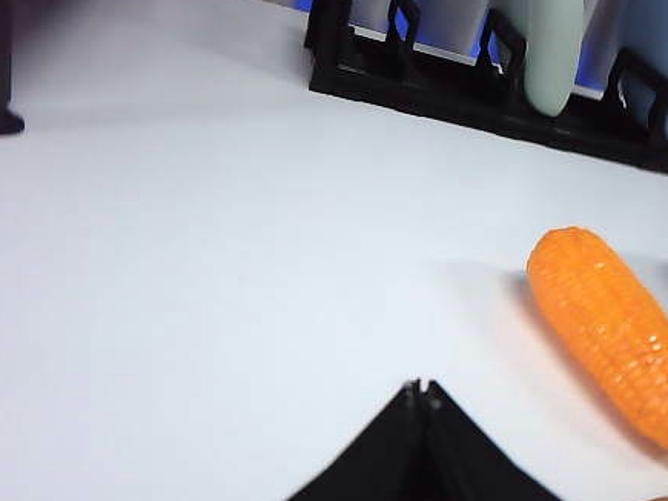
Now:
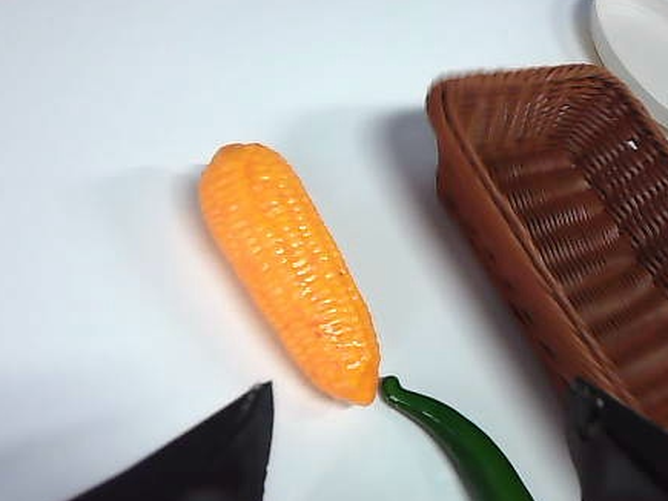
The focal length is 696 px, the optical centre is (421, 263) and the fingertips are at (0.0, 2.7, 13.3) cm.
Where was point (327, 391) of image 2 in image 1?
[654, 435]
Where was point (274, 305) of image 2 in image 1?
[598, 342]
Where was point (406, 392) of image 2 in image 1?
out of view
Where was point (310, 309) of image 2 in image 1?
[637, 342]
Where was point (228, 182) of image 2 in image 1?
[554, 245]
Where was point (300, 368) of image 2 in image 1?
[623, 413]
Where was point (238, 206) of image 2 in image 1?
[565, 262]
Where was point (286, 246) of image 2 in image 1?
[611, 288]
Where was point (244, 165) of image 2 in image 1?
[570, 235]
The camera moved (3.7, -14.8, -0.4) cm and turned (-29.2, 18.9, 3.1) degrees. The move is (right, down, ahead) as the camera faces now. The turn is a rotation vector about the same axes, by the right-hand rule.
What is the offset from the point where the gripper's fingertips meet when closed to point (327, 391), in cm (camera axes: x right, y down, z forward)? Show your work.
Same point in image 1: (654, 435)
Lens distortion: small
Without the rotation = (654, 435) rotated by (29.2, -18.9, -3.1) degrees = (412, 63)
Parallax in y = 63 - 391 = -328 px
Pixels from centre = 63 - 263 = -200 px
Depth = (focal length * move down - pixels from centre * move ahead) / parallax = (696 * (-14.8) - (-200) * (-0.4)) / (-328) = (-10300.8 - 80) / (-328) = -10380.8 / (-328) = 31.6 cm
Right of the camera = (x - centre x) * depth / focal length = (327 - 421) * 31.6 / 696 = -4.3 cm
Down from the camera = (y - centre y) * depth / focal length = (391 - 263) * 31.6 / 696 = 5.8 cm
From the fingertips = (right, down, depth) - fingertips = (-4.3, 5.8, 31.6) - (0.0, 2.7, 13.3) = (-4.3, 3.1, 18.3) cm
Between the fingers? no
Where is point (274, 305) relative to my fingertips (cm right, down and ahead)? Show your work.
Same point in image 1: (598, 342)
Lens distortion: small
Without the rotation = (598, 342) rotated by (29.2, -18.9, -3.1) degrees = (358, -33)
Parallax in y = -33 - 305 = -338 px
Pixels from centre = -33 - 263 = -296 px
Depth = (focal length * move down - pixels from centre * move ahead) / parallax = (696 * (-14.8) - (-296) * (-0.4)) / (-338) = (-10300.8 - 118.4) / (-338) = -10419.2 / (-338) = 30.8 cm
Right of the camera = (x - centre x) * depth / focal length = (274 - 421) * 30.8 / 696 = -6.5 cm
Down from the camera = (y - centre y) * depth / focal length = (305 - 263) * 30.8 / 696 = 1.9 cm
From the fingertips = (right, down, depth) - fingertips = (-6.5, 1.9, 30.8) - (0.0, 2.7, 13.3) = (-6.5, -0.8, 17.5) cm
Between the fingers? no
